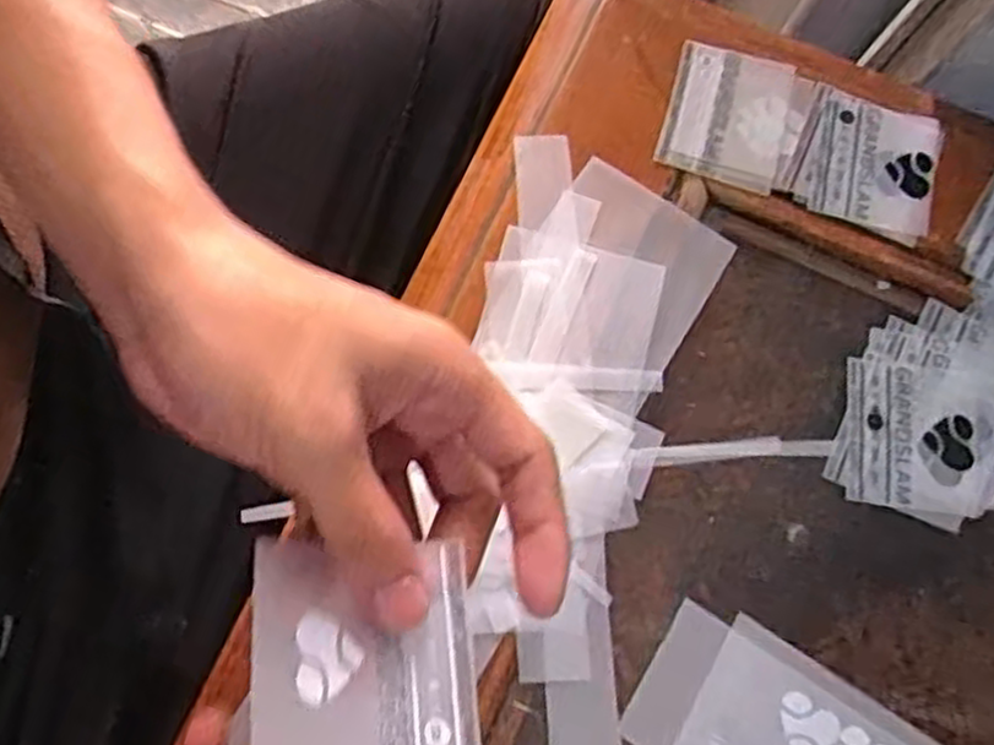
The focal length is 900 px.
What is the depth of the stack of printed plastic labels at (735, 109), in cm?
40.5
